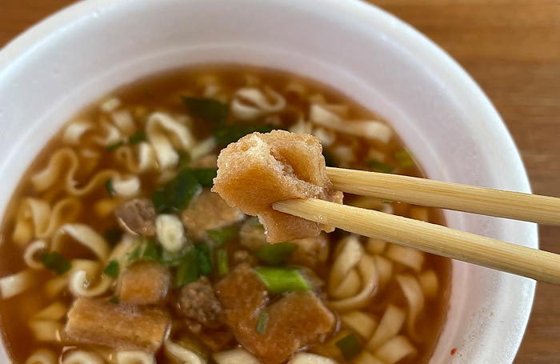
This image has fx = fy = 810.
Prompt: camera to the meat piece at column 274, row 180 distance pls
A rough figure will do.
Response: 16 centimeters

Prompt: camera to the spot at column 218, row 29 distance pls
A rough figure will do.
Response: 22 centimeters

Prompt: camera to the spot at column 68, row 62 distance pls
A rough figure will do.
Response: 21 centimeters

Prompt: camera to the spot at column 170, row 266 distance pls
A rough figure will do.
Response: 21 centimeters

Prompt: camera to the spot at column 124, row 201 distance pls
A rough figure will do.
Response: 21 centimeters

